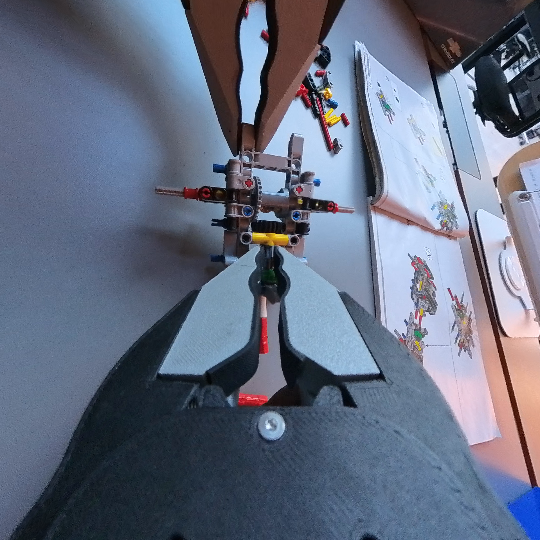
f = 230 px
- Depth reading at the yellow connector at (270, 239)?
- About 5.7 inches.
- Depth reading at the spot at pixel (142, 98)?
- About 6.6 inches.
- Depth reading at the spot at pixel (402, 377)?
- About 2.5 inches.
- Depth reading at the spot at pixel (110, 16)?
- About 6.6 inches.
